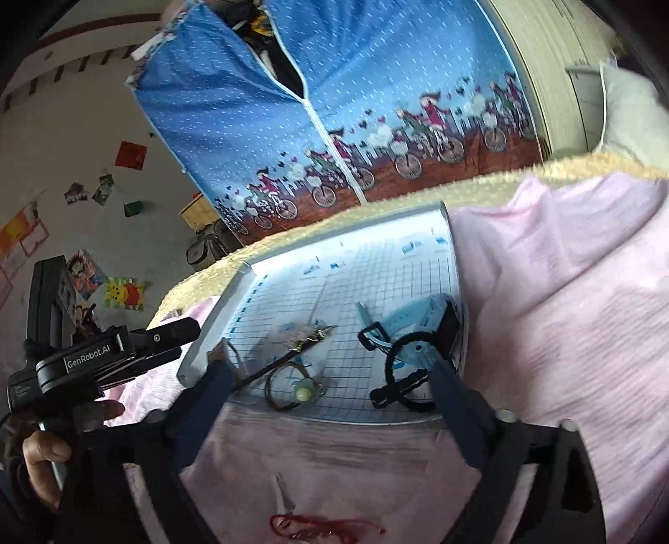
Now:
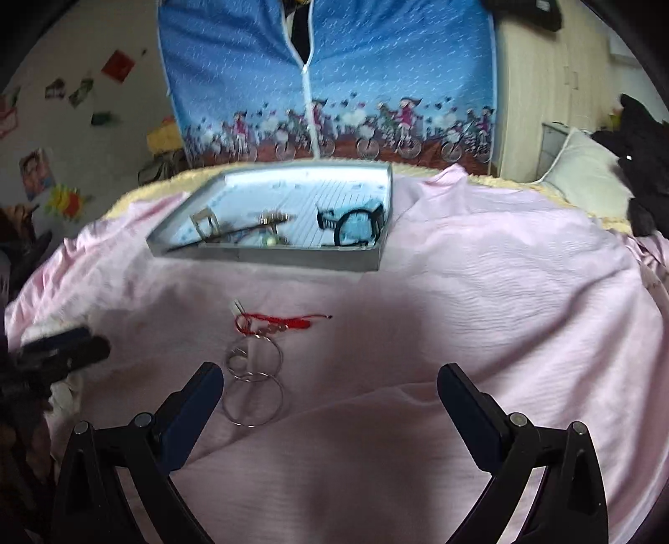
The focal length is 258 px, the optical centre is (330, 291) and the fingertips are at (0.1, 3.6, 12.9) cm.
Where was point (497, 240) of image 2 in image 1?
[623, 309]
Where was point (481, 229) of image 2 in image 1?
[598, 296]
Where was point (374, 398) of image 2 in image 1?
out of view
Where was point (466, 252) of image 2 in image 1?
[584, 352]
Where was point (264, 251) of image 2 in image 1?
[296, 417]
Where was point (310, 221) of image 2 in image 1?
[355, 332]
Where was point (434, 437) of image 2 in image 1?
out of view
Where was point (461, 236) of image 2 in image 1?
[575, 319]
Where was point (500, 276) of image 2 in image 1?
[630, 387]
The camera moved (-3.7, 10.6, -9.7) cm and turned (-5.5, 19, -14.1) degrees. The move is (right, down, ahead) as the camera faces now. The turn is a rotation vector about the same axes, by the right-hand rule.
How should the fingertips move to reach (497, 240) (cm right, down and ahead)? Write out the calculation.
Match in image 1: (623, 309)
Lens distortion: too large to triangulate
Depth ≈ 25.4 cm
Right of the camera ≈ 19.8 cm
Down from the camera ≈ -6.1 cm
Offset = (right, down, depth) − fingertips = (19.8, -6.1, 25.4) − (0.1, 3.6, 12.9) = (19.7, -9.7, 12.5) cm
Would the fingertips close on that exact spot? no
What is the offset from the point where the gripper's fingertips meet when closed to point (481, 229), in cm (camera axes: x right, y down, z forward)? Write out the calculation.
Match in image 1: (598, 296)
Lens distortion: too large to triangulate
Depth ≈ 26.3 cm
Right of the camera ≈ 18.1 cm
Down from the camera ≈ -7.4 cm
Offset = (right, down, depth) − fingertips = (18.1, -7.4, 26.3) − (0.1, 3.6, 12.9) = (18.0, -11.0, 13.4) cm
Would the fingertips close on that exact spot? no
